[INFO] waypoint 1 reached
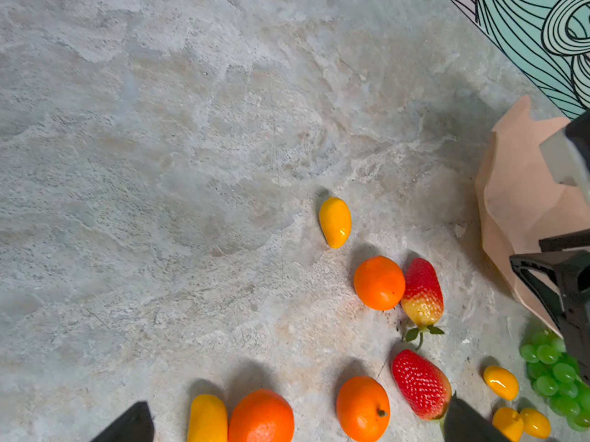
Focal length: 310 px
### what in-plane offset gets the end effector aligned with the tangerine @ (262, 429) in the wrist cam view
0.9 in left / 3.6 in down

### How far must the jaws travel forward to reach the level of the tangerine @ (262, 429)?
2.1 in

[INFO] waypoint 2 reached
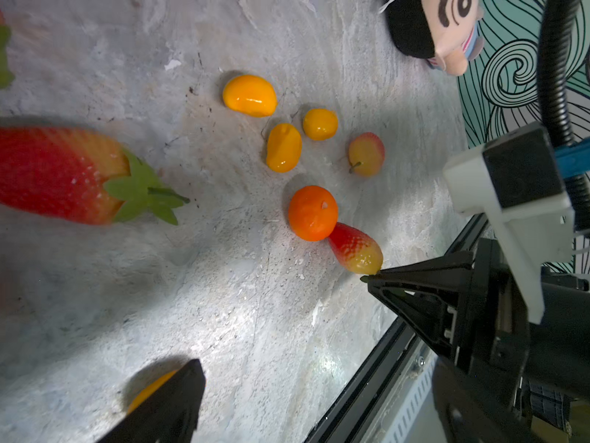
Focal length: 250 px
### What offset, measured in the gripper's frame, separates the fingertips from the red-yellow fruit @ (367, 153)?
1.9 in right / 1.5 in up / 7.3 in forward

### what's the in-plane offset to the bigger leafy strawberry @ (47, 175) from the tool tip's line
4.3 in left / 2.4 in up

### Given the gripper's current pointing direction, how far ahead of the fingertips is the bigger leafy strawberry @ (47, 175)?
1.4 in

